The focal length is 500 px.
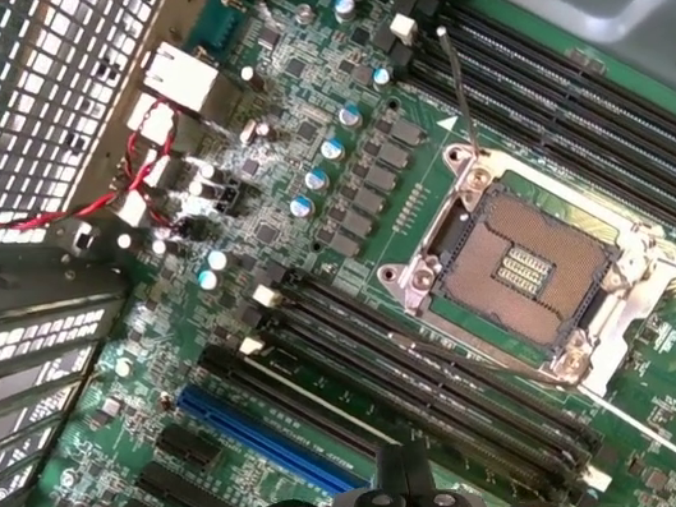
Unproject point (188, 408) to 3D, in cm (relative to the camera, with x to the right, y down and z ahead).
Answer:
(-6.3, 6.5, 21.2)

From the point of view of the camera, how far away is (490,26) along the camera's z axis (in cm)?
20.0

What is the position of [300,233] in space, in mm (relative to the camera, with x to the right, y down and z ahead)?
(-16, -9, 215)

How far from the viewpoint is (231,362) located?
21.2cm

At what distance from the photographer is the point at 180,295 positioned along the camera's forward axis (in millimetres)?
223

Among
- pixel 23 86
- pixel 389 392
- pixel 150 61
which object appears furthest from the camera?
pixel 389 392

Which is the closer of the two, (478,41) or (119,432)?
(478,41)

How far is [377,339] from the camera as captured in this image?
21.1 cm

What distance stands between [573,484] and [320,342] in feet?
0.381

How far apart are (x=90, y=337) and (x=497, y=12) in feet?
0.704

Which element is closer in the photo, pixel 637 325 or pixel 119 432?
pixel 637 325

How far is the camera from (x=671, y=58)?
18.1 centimetres

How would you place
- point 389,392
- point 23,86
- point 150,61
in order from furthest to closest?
1. point 389,392
2. point 150,61
3. point 23,86

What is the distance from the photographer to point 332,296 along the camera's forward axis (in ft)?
0.683

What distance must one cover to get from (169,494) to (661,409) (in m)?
0.211

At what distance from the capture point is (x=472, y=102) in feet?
0.655

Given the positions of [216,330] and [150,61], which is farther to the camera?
[216,330]

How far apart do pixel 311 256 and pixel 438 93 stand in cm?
8.4

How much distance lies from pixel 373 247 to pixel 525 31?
0.347 feet

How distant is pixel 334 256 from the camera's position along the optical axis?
213mm

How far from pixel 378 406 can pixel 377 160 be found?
0.331ft

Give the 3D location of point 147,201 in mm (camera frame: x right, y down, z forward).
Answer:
(-77, -21, 207)

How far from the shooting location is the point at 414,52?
0.640ft
